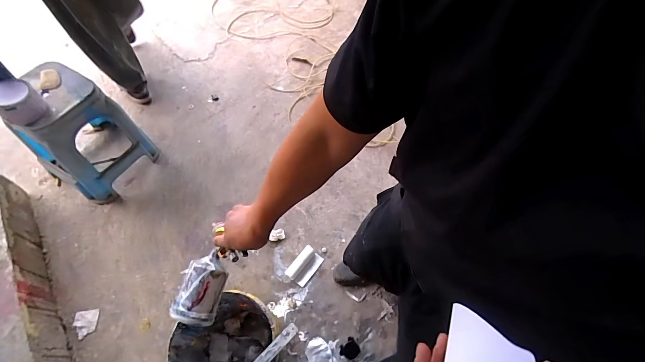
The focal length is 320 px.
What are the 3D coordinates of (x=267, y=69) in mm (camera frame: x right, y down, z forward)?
(-331, -672, 1951)

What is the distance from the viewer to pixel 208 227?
1449 mm

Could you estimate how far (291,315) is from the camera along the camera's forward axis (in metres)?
1.311

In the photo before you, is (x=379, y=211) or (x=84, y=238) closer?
(x=379, y=211)

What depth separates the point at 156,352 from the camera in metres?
1.231

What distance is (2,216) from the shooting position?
1252mm

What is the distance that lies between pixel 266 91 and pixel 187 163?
1.965 feet

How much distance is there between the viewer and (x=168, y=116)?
173.1 centimetres

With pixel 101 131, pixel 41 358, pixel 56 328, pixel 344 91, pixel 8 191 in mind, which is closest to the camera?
pixel 344 91

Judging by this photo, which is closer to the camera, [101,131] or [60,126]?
[60,126]

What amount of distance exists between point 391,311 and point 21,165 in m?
1.895

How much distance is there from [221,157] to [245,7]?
1.203 m

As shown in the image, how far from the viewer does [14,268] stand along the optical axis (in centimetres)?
116.6

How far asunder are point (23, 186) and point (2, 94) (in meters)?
0.618

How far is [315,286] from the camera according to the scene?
1379 mm

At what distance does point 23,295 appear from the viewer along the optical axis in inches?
44.99

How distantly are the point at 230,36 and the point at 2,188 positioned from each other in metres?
1.405

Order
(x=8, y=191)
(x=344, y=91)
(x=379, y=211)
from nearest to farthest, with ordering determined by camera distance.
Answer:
(x=344, y=91), (x=379, y=211), (x=8, y=191)

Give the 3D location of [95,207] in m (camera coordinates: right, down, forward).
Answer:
(-1.056, 0.125, 1.499)

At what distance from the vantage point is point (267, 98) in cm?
183.1

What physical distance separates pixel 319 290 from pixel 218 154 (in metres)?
0.816

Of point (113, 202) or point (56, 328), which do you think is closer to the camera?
point (56, 328)

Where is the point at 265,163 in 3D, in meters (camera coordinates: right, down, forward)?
(-0.273, -0.084, 1.538)
